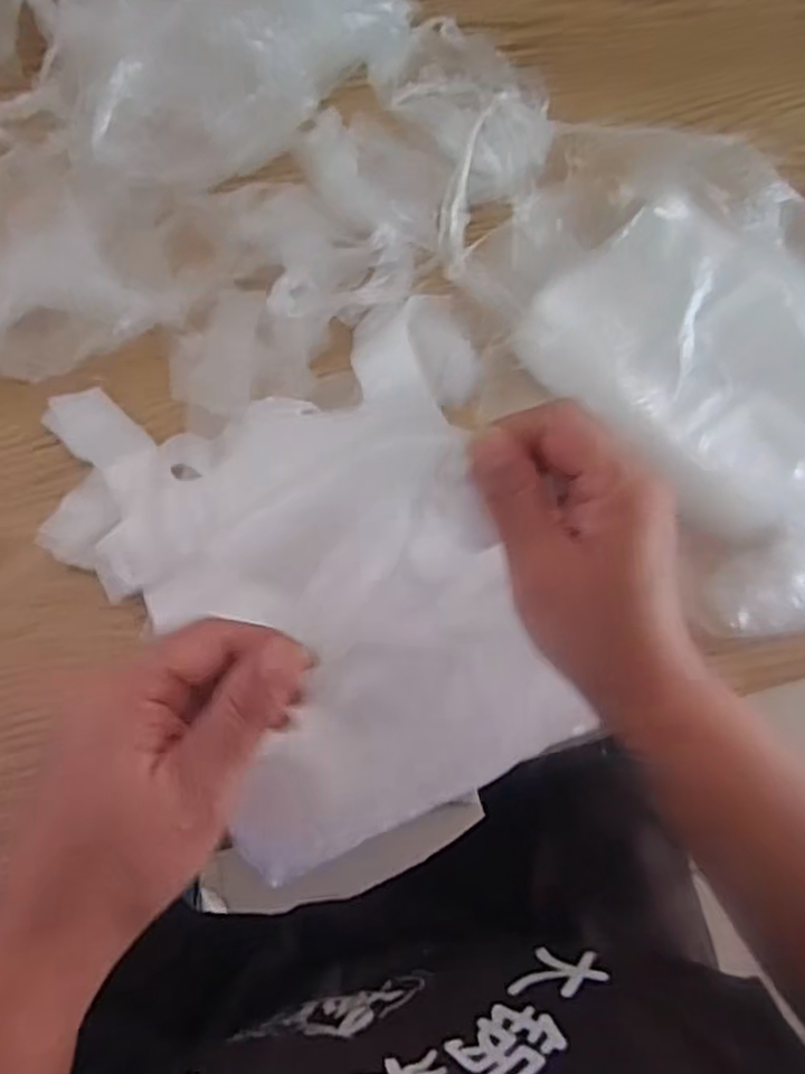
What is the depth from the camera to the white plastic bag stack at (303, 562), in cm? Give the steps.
Edges: (105, 395), (272, 884)
Actual span across the line of sight ≈ 23.2 cm
Span in the image = √((272 - 105)² + (884 - 395)²) = 517 px
Focal length ≈ 770 px
Distance from the camera = focal length × actual span / span in the image = 770 × 23.2 / 517 = 34.6 cm
